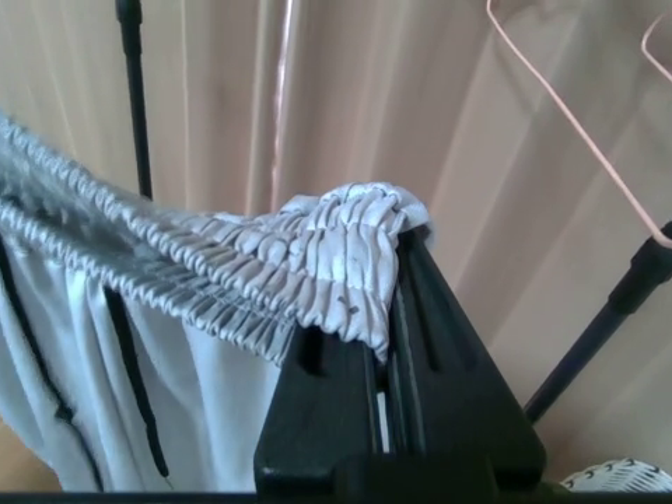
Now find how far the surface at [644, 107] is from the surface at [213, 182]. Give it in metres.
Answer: 0.696
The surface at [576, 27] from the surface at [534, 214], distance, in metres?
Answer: 0.247
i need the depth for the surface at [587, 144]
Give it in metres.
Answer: 0.560
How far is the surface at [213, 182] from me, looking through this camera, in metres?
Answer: 0.881
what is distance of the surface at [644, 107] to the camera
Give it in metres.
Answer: 0.507
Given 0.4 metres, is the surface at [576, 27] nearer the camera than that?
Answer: No
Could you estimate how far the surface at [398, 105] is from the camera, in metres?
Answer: 0.653
